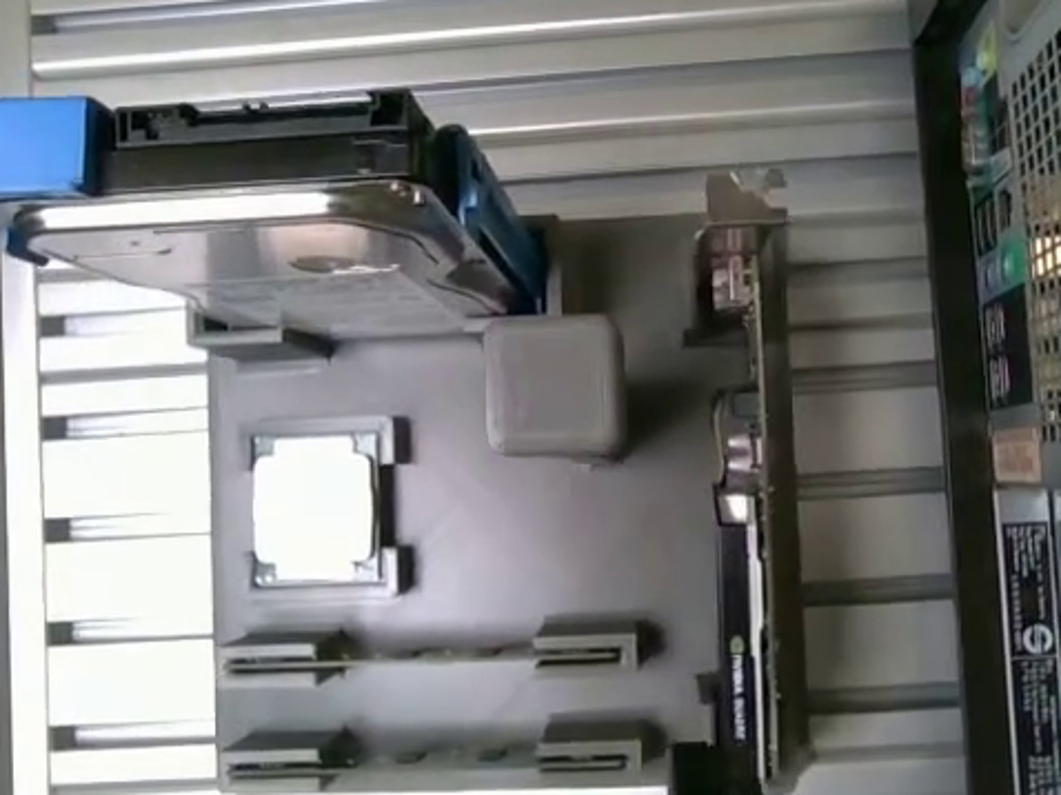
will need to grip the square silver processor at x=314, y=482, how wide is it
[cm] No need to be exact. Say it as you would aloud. Five centimetres.
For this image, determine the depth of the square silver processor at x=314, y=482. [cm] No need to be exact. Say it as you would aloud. Thirty-one centimetres.
